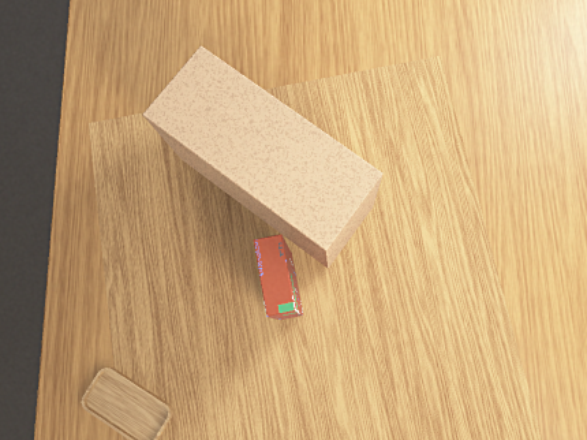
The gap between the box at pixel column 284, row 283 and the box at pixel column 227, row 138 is 1.0 centimetres.
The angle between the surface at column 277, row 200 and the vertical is 90°.
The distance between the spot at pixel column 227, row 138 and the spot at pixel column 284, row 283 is 13.3 centimetres.
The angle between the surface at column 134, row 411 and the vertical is 90°.
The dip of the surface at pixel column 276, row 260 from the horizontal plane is 0°.
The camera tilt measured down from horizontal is 80°.
